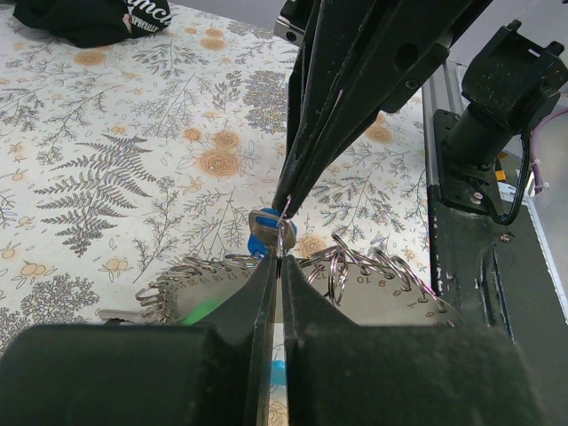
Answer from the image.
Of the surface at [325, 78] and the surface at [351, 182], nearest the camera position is the surface at [325, 78].
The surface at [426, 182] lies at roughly 41.8 cm from the camera.
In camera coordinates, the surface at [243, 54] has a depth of 54.0 cm.
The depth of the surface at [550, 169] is 46.2 cm.
